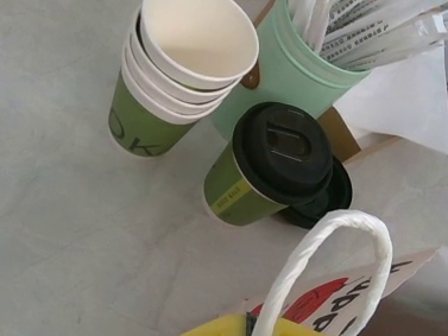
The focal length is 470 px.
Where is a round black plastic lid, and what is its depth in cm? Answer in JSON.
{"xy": [282, 146], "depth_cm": 36.6}
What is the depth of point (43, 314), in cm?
34.5
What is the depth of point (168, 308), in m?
0.390
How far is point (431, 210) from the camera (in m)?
0.603
